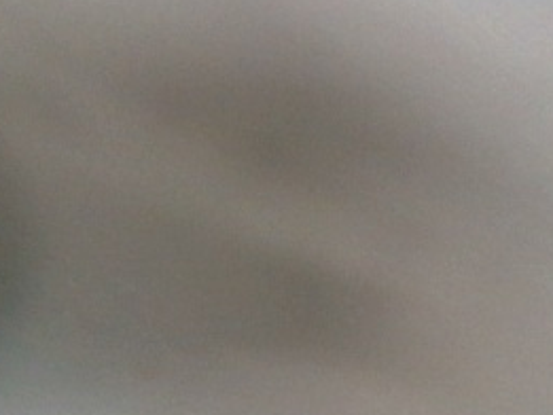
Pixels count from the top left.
The surface at (104,240) is at a depth of 25.1 cm.
From the surface at (403,64) to the surface at (32,13) it is 10.4 cm.
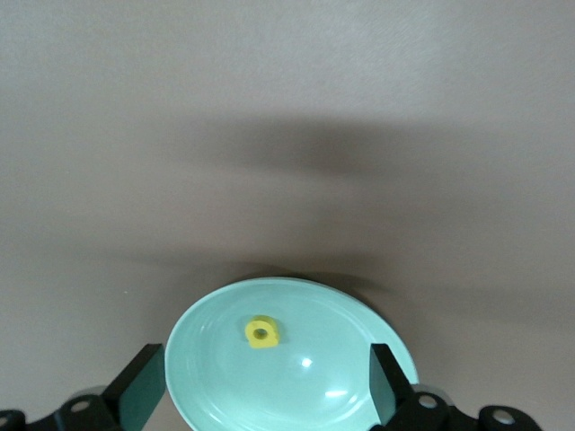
The surface at (330,93) is at a depth of 21.5 cm.
From the green plate near (305,395) to the surface at (367,412) it is 5.3 cm.
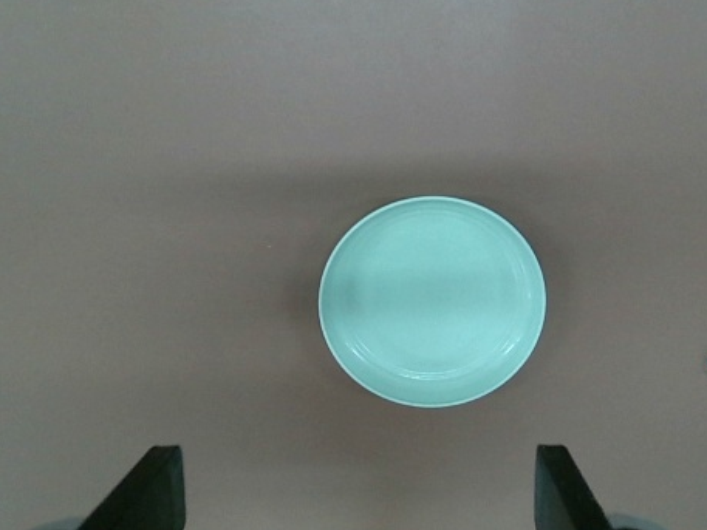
The green plate near (432,302) is at a depth of 54.4 cm.
From the green plate near (432,302) to the surface at (420,397) it is 9.0 cm.
